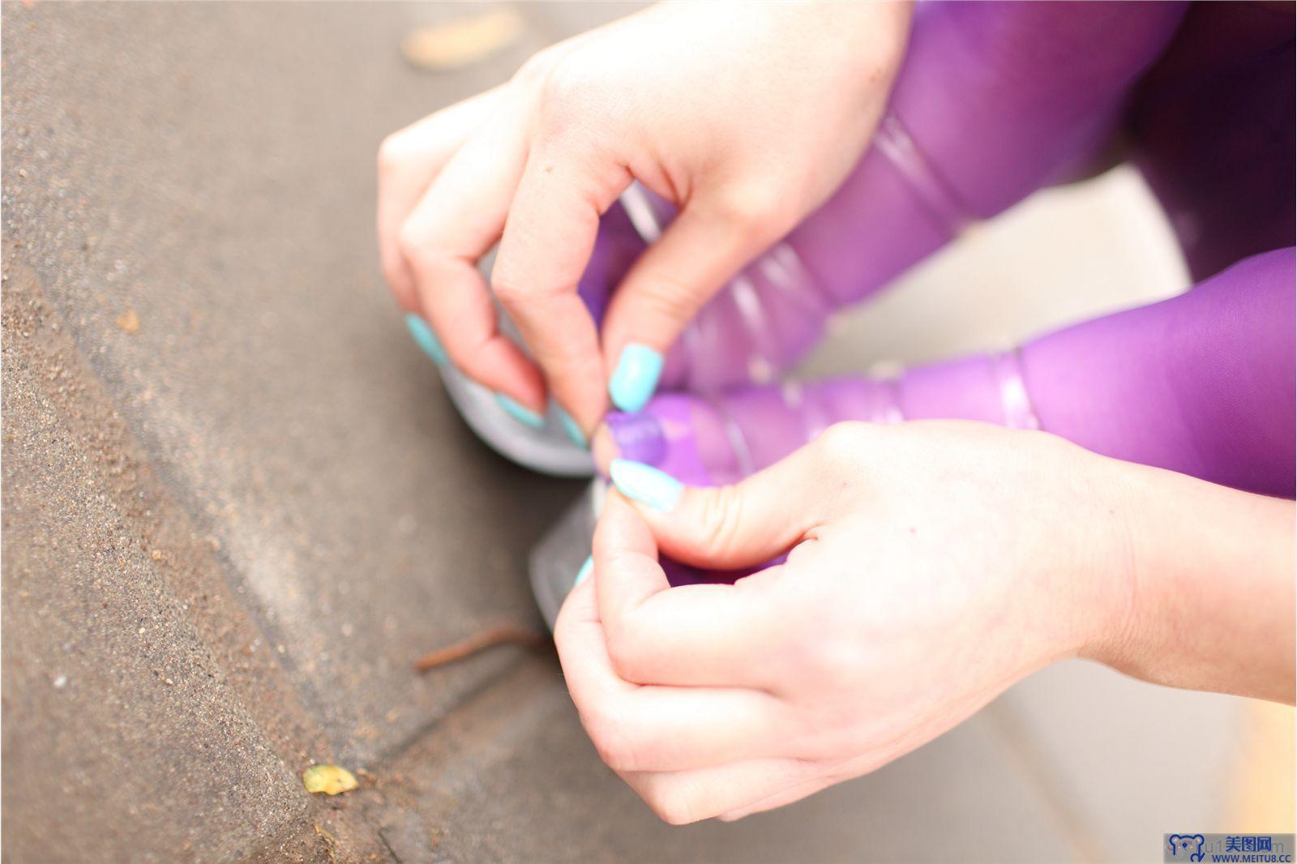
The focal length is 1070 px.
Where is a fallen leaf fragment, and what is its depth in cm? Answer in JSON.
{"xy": [479, 645], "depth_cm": 26.6}
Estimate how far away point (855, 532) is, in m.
0.184
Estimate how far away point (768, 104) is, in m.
0.219
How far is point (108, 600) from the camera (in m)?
0.197
